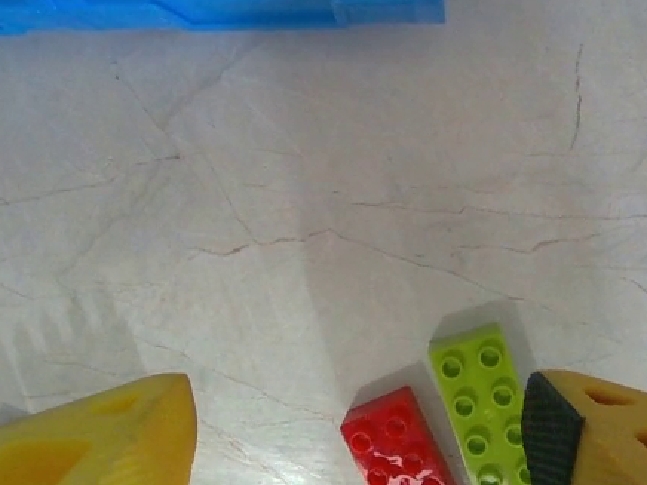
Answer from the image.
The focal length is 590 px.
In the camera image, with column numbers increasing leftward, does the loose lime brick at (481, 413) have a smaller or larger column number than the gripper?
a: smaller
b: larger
a: smaller

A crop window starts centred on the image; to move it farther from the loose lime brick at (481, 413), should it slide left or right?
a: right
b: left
b: left

